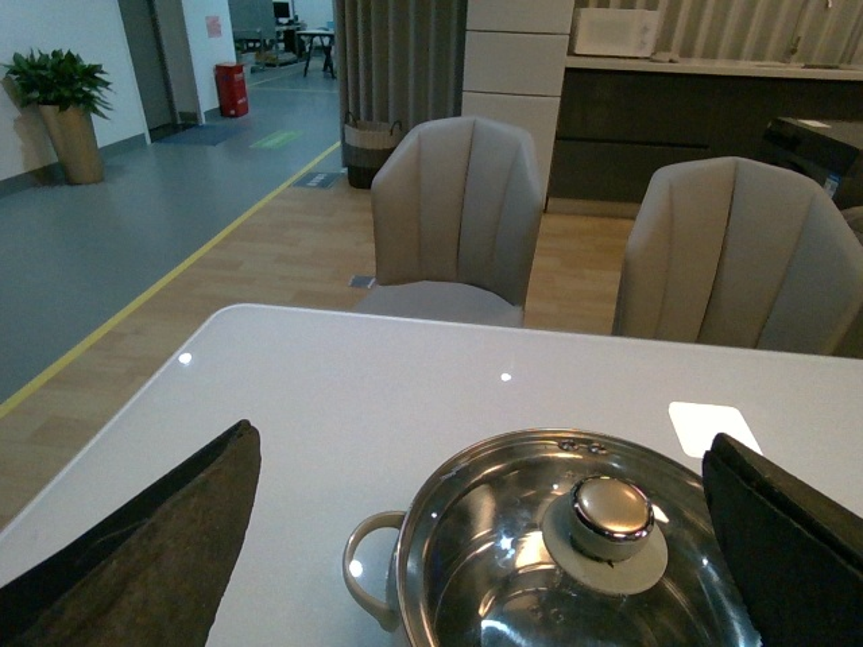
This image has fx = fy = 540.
In the wrist camera view, aligning the jaws with the lid knob at (614, 515) takes a move of 8.8 cm to the right and 15.7 cm down.
The straight-line distance between the gripper tips and the pot at (445, 541) is 28.8 cm.
The forward distance from the fingertips along the gripper's axis to the lid knob at (614, 515) is 12.0 cm.
